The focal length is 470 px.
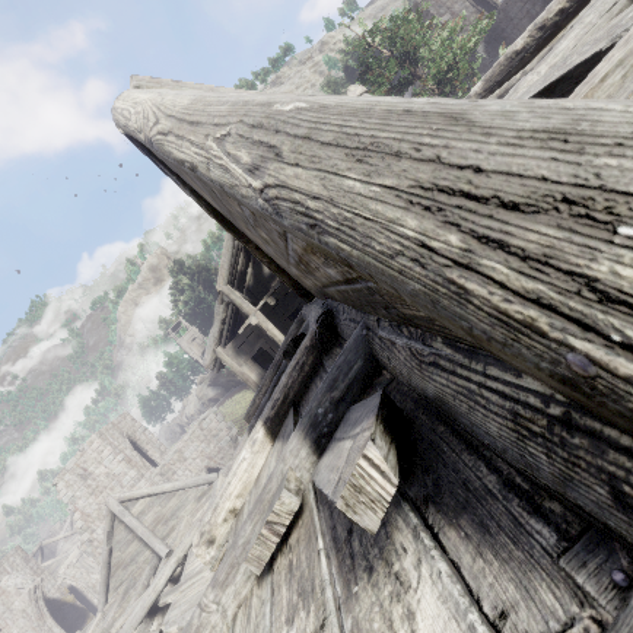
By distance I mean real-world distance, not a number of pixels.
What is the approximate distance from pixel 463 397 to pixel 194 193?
5.10 metres

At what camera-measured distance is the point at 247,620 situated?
2358 mm

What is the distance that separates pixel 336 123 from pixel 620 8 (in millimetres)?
5347

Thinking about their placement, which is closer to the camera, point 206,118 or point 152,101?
point 206,118

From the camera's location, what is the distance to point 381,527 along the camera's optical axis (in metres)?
1.60

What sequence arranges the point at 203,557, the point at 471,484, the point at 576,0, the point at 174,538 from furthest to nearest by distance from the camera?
the point at 174,538, the point at 576,0, the point at 203,557, the point at 471,484

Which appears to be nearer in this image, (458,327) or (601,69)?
(458,327)

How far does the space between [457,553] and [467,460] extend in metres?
0.25

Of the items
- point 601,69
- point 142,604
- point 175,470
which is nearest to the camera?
point 601,69

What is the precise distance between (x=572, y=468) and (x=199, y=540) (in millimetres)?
4335

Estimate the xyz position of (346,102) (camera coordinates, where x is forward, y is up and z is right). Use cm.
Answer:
(116, 54, 7)

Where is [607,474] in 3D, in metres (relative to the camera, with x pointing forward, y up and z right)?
(0.74, -0.22, 0.41)

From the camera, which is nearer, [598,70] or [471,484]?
[471,484]

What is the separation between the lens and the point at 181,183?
5.45 metres

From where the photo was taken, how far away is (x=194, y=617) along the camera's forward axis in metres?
2.73

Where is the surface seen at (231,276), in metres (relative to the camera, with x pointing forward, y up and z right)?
(18.88, 1.72, -3.59)

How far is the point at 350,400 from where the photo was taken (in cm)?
263

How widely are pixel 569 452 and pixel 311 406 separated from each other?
2.02 meters

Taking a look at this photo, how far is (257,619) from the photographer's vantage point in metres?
2.22

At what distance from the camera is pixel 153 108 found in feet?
9.26

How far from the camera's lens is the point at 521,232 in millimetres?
649

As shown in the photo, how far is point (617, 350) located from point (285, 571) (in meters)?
2.05

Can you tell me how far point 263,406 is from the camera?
6.75m
